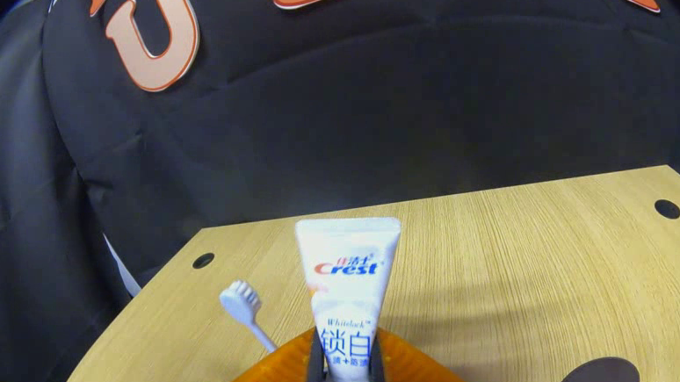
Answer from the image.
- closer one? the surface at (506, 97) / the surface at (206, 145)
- the surface at (506, 97)
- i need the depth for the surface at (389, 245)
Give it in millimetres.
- 114 millimeters
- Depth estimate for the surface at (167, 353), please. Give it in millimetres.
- 308 millimeters
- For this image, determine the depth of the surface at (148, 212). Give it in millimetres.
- 639 millimeters
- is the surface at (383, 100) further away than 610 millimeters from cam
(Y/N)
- N
